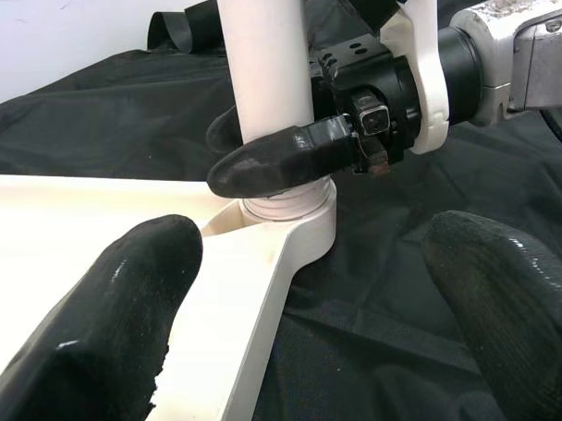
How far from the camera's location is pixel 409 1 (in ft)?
0.462

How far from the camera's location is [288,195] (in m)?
0.190

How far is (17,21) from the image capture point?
1.624 feet

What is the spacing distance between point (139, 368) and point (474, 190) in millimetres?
241

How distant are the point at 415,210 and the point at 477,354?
0.177 meters

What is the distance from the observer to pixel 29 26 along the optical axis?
50.9 centimetres

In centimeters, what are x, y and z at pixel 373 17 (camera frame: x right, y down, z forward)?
(3.6, -7.6, 14.6)

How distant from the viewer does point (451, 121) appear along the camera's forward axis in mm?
180

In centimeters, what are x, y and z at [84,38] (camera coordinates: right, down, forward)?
(-30.7, -26.9, 57.9)

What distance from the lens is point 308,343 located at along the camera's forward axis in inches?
7.42

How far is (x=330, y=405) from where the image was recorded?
6.37 inches

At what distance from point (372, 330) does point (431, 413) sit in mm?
45

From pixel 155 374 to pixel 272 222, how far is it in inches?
5.20

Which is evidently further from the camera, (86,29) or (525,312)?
(86,29)

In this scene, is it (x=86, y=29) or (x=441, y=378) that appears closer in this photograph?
(x=441, y=378)

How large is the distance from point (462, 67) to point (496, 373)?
0.449 feet

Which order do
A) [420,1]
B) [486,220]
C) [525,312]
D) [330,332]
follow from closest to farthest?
[525,312] < [486,220] < [420,1] < [330,332]

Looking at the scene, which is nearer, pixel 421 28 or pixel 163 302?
pixel 163 302

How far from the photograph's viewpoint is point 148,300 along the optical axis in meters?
0.070

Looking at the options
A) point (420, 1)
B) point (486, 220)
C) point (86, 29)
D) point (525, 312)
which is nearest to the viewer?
point (525, 312)

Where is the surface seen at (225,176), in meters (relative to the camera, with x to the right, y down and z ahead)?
(-0.025, -0.015, 0.168)

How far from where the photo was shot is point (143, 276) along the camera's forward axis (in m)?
0.071

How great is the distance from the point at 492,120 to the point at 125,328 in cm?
18.3
